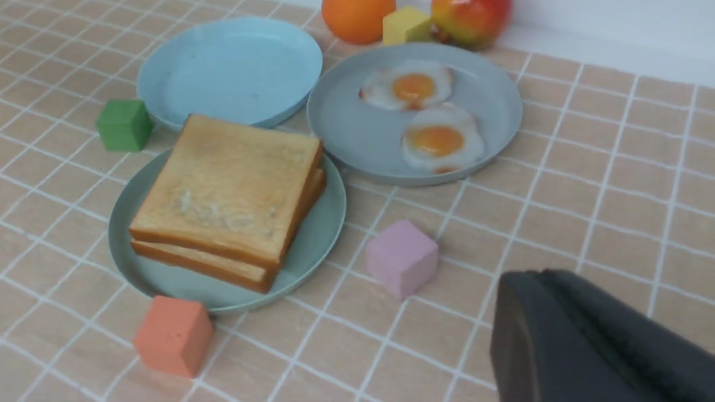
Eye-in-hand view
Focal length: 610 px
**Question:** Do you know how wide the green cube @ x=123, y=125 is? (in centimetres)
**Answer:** 5.2 cm or so.

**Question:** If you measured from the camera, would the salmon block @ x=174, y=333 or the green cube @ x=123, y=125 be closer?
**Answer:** It's the salmon block.

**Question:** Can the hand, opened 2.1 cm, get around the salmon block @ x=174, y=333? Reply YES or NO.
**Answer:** NO.

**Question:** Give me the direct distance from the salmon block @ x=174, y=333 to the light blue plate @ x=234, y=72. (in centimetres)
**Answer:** That's roughly 31.8 cm.

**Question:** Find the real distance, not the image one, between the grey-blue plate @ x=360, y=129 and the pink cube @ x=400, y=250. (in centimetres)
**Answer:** Around 16.5 cm, point to point.

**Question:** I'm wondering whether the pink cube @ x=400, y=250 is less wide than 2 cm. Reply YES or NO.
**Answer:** NO.

